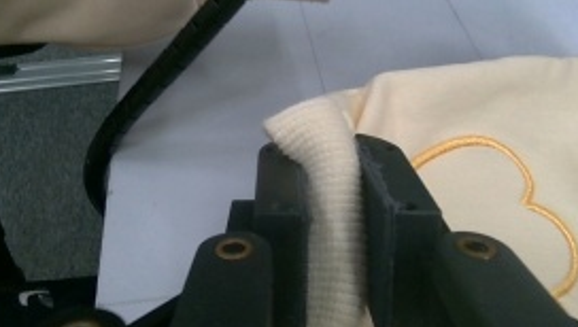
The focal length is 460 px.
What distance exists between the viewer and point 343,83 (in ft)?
0.80

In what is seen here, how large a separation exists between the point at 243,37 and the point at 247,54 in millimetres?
15

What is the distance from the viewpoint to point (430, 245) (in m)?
0.08

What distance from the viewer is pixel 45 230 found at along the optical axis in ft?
2.96

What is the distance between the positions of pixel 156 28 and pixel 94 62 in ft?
3.38

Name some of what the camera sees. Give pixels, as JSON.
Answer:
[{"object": "black cable", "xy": [196, 30]}]

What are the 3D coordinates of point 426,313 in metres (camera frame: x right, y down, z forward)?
(0.022, 0.025, 0.077)

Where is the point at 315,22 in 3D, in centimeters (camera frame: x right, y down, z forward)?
(1.6, -8.4, 27.1)

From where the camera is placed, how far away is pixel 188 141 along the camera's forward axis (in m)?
0.22

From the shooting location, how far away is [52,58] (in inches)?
45.19

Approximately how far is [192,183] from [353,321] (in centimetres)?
13.7

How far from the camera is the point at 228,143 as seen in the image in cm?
22.0

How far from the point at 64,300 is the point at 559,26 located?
1.141 feet

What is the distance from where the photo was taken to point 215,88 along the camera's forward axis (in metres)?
0.24

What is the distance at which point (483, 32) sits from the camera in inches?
10.63

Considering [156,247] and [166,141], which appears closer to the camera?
[156,247]

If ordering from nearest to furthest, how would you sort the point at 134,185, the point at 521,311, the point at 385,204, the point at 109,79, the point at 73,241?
the point at 521,311 < the point at 385,204 < the point at 134,185 < the point at 73,241 < the point at 109,79

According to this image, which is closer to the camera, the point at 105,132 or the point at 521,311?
the point at 521,311
